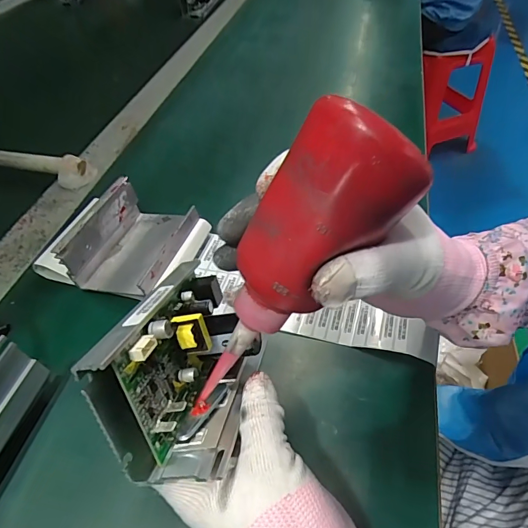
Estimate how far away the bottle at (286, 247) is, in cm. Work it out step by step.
Edge pixels: (372, 110), (199, 414)
True size ≈ 17.7 cm
Size in pixels = √((372 - 199)² + (414 - 110)²) = 350 px
Focal length ≈ 400 px
Depth = focal length × true size / size in pixels = 400 × 17.7 / 350 = 20.2 cm
